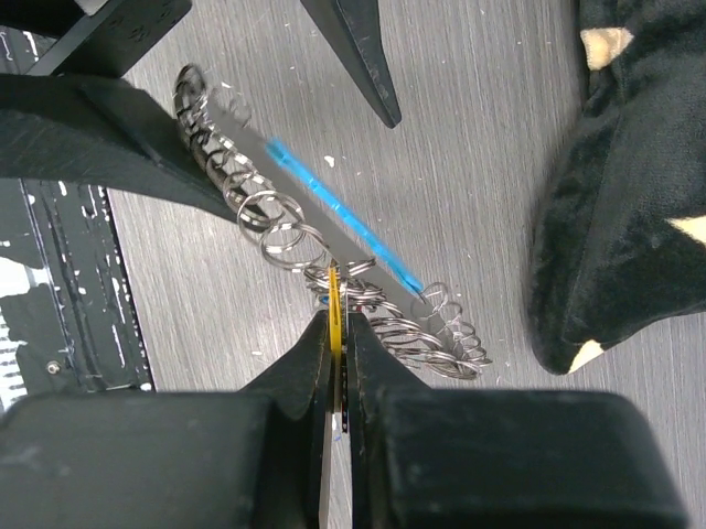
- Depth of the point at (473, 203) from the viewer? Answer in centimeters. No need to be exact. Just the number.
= 40
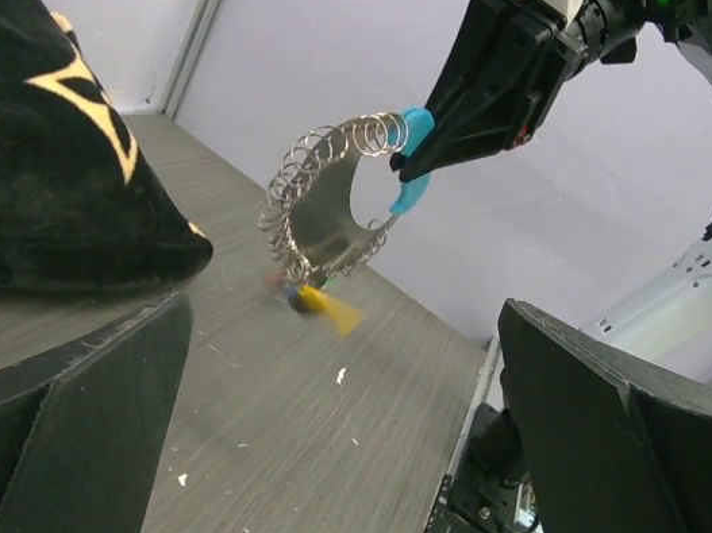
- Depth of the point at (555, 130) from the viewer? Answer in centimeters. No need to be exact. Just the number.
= 78
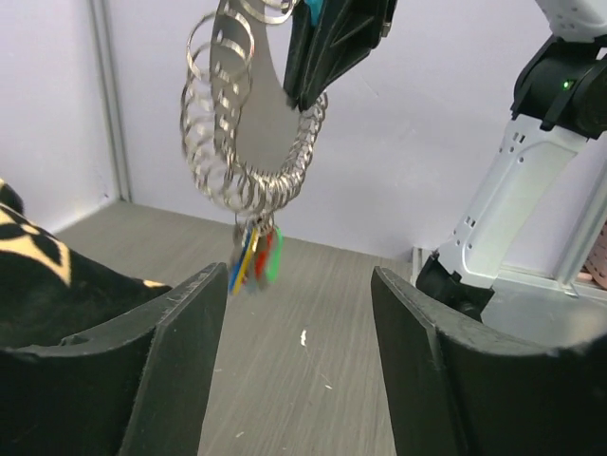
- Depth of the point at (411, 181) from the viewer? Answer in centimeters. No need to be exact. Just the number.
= 76
